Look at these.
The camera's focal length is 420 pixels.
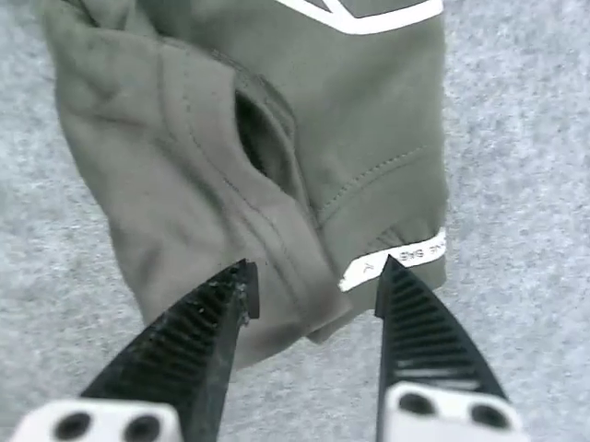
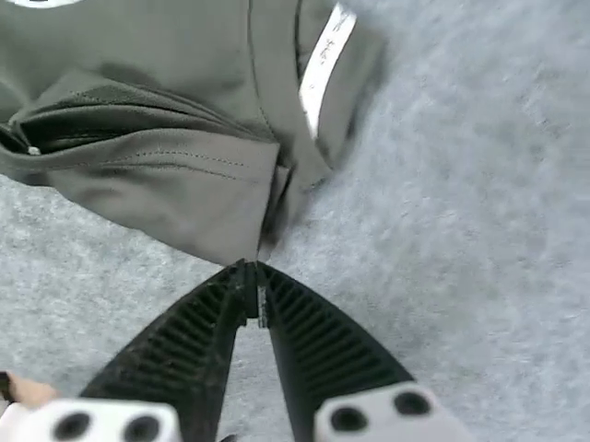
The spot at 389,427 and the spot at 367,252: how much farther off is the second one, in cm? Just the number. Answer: 15.7
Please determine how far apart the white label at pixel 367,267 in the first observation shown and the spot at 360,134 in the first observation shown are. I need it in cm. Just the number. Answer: 5.3
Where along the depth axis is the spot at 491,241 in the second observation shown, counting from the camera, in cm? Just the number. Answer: 22.7
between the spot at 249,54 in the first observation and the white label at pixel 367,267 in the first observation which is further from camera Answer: white label at pixel 367,267 in the first observation
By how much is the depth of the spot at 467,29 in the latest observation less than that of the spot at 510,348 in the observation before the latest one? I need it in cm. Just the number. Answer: 3.9
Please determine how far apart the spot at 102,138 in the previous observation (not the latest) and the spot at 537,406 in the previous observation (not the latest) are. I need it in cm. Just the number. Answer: 28.0
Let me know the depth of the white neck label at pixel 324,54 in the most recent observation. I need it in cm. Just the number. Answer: 18.6
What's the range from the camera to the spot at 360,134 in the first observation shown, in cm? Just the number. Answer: 15.3
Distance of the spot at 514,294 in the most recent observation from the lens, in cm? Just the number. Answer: 24.0
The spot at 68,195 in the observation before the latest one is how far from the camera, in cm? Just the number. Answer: 15.4
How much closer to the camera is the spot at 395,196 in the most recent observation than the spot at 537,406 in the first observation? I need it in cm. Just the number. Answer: 3.8
